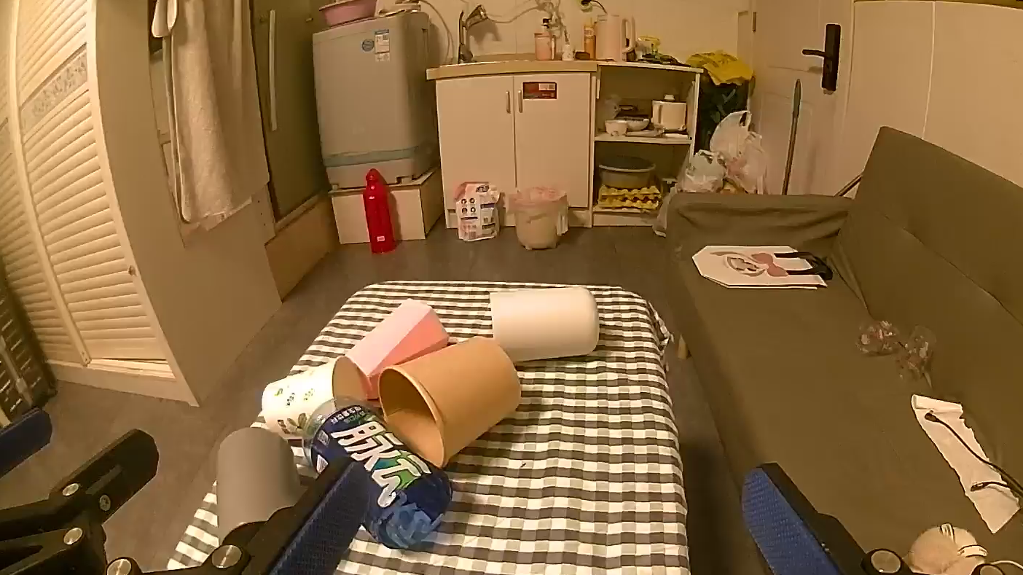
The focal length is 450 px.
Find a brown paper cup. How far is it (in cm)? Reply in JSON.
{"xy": [442, 400], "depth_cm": 30.4}
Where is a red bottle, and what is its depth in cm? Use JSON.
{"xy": [377, 212], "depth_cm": 186.3}
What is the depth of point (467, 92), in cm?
177.9
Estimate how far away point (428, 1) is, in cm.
182.0
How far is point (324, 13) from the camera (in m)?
1.486
